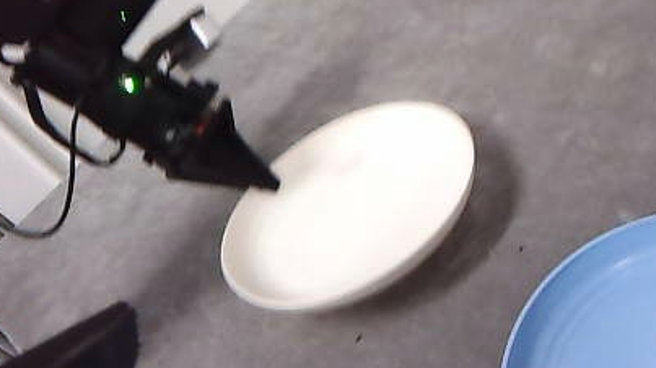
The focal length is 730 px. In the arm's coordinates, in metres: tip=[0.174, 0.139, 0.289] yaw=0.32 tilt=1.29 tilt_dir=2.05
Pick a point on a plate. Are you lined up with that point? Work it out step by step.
Plate: at (352, 201)
Going straight down, the gripper lands: below the image
Error right in the image ≈ -0.168 m
Error up in the image ≈ 0.325 m
Image right, in the arm's axes = (cos(yaw), sin(yaw)) = (cos(0.32), sin(0.32)) = (0.949, 0.315)
Image up, in the arm's axes = (-sin(yaw), cos(yaw)) = (-0.315, 0.949)
Move = error right * image right + error up * image up = -0.168 * (0.949, 0.315) + 0.325 * (-0.315, 0.949) = (-0.262, 0.256) m
New position = tip + move = (0.174, 0.139) + (-0.262, 0.256) = (-0.088, 0.395) m
Length of the move = sqrt((-0.262)^2 + 0.256^2) = 0.366 m
Lined up (within 0.02 m)? 0.366 >= 0.02, so no
